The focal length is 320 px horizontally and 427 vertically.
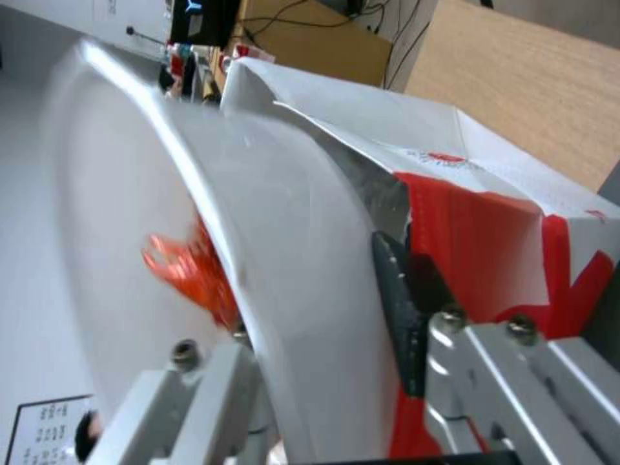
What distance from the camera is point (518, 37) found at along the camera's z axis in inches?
14.84

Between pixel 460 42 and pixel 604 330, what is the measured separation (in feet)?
1.052

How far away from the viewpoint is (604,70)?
30.6 centimetres

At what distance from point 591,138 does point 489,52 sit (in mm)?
150

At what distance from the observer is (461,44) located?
0.443 metres

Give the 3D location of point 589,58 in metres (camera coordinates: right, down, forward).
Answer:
(0.281, -0.133, 0.317)

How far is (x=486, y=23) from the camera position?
41.4 centimetres

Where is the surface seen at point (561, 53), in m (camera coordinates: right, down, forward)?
(0.270, -0.145, 0.338)

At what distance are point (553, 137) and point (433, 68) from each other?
0.640ft

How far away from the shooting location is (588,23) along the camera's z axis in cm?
94.5

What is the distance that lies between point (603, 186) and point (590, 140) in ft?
0.125

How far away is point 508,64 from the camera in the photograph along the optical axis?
1.266 feet

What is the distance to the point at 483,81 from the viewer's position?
1.351 ft

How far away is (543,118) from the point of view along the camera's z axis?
1.143ft

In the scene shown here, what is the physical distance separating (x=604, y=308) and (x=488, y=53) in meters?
0.262

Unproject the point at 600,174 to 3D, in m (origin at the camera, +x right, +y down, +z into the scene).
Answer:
(0.279, -0.042, 0.303)

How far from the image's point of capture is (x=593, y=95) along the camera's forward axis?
313 millimetres

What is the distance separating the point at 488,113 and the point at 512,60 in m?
0.051
